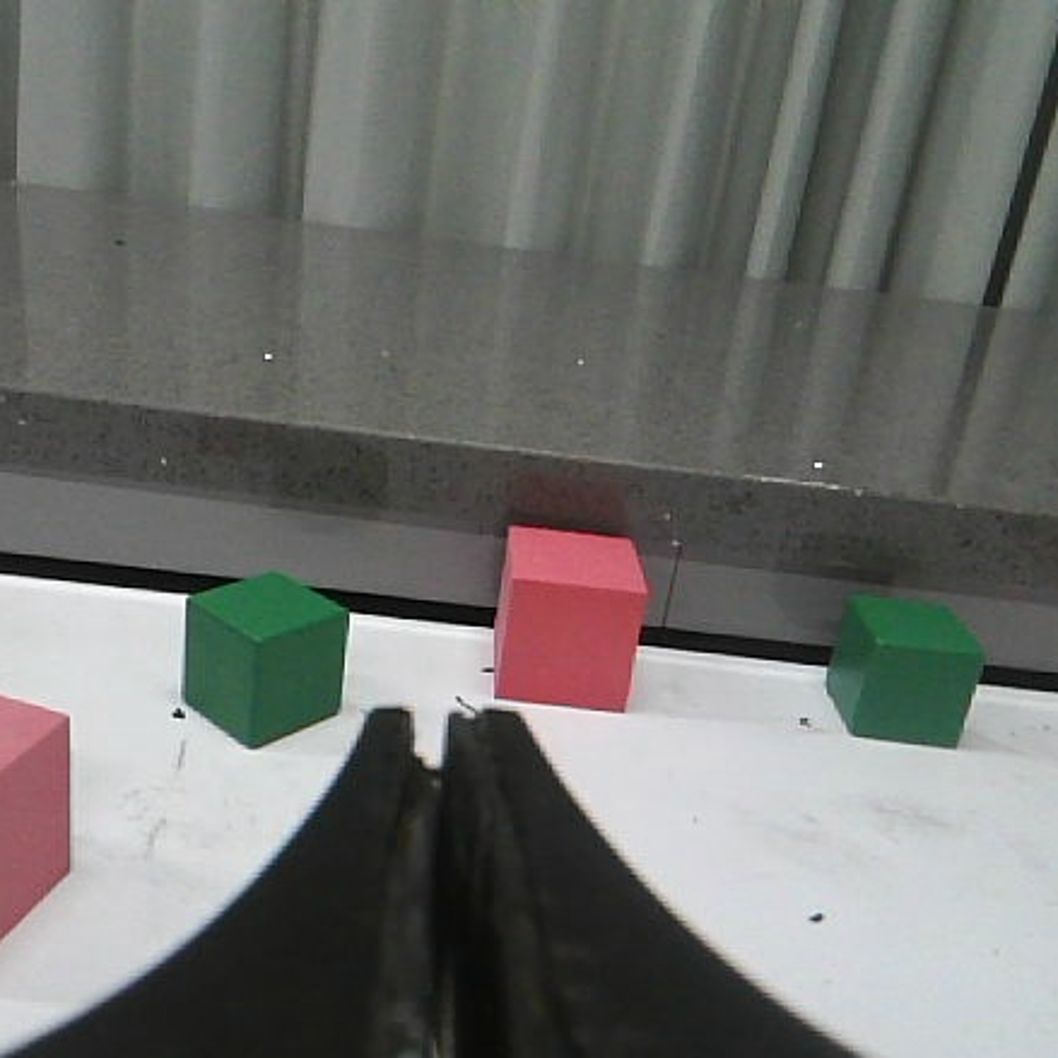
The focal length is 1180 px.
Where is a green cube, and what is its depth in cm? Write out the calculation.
Pixel: (266, 637)
Edge pixels: (265, 574), (265, 743)
Span in the image = 743 - 574 = 169 px
Actual span ≈ 7.1 cm
Depth = focal length · actual span / span in the image = 1180 · 7.1 / 169 = 49.6 cm
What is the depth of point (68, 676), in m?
0.502
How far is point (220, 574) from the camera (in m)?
0.595
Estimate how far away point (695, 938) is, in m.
0.078
